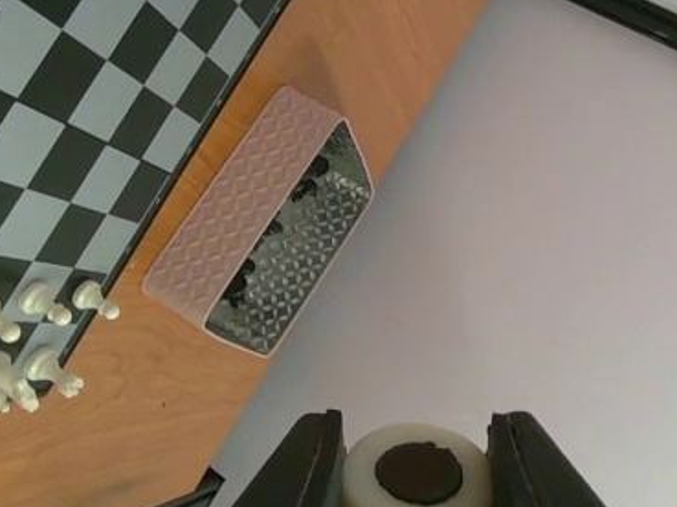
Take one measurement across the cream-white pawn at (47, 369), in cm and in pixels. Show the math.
Real size ≈ 3.0 cm
Endpoints: (32, 354), (74, 396)
Size in the image = √((74 − 32)² + (396 − 354)²) = 59 px
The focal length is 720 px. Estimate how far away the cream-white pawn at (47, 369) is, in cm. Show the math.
Distance from the camera = focal length × real size ÷ size in the image = 720 × 3.0 ÷ 59 = 36.6 cm
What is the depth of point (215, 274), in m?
0.456
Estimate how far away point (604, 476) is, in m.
0.778
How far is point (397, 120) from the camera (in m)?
0.761
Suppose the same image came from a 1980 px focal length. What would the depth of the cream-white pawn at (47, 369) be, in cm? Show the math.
Distance from the camera = focal length × real size ÷ size in the image = 1980 × 3.0 ÷ 59 = 100.7 cm
